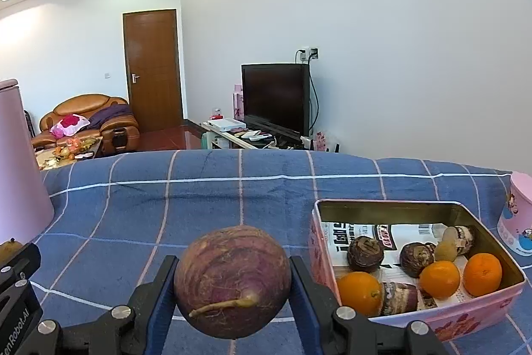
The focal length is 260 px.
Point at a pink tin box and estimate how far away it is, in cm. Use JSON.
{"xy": [349, 210], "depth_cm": 26.0}
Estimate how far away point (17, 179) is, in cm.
25.7
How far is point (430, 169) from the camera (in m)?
0.294
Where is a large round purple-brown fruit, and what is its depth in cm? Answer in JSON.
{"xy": [233, 276], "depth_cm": 8.6}
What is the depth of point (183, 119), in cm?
431.6
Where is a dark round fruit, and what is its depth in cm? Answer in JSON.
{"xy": [366, 251], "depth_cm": 21.5}
